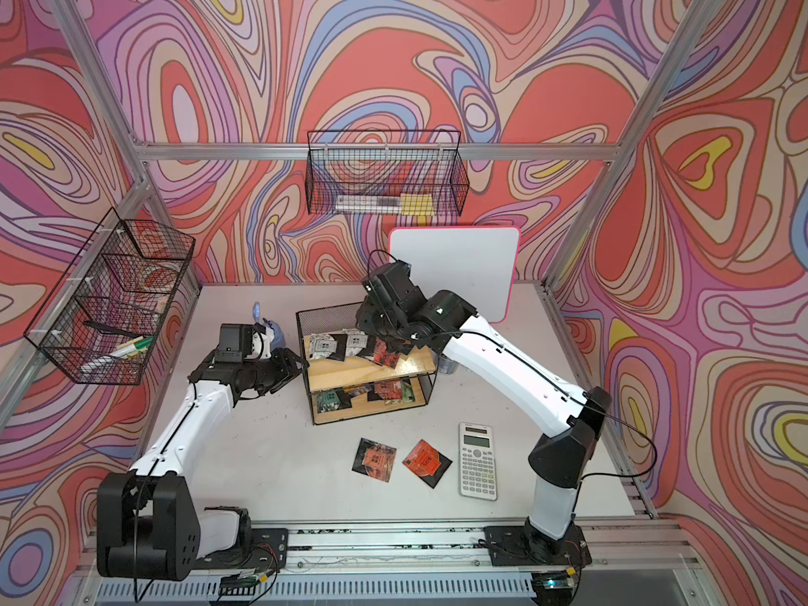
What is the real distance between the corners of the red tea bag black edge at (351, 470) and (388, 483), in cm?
8.7
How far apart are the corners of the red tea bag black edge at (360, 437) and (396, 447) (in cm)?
8.7
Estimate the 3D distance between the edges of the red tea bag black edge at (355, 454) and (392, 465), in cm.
8.8
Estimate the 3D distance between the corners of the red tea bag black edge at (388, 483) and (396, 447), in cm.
8.3
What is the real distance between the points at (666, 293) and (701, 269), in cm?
9.1
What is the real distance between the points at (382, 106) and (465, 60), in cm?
19.6
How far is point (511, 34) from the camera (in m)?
0.76
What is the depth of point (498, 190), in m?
1.02
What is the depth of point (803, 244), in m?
0.55
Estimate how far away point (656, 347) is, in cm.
81.7
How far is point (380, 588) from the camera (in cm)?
71.2
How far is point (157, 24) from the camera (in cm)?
73.0
